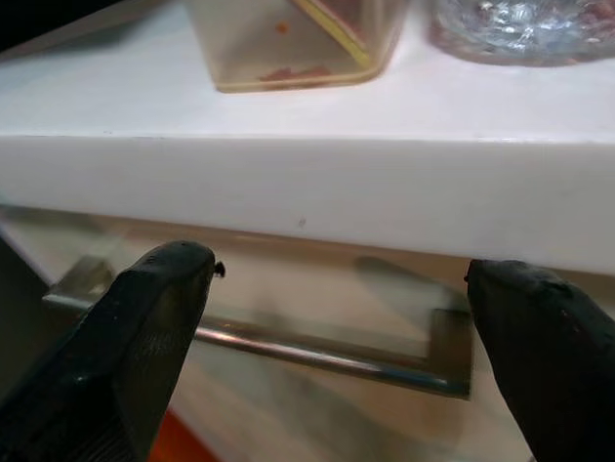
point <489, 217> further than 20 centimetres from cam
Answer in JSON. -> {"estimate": false}
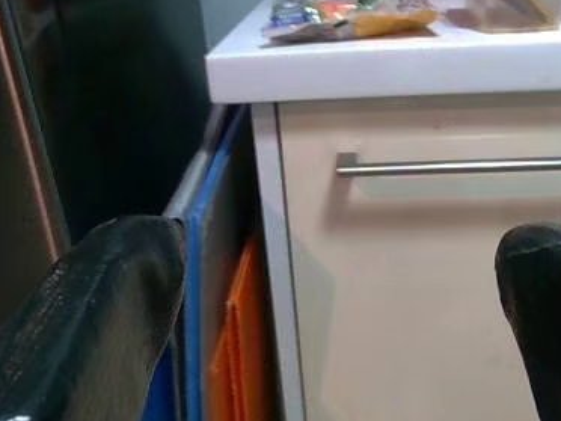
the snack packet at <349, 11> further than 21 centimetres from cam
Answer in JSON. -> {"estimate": true}
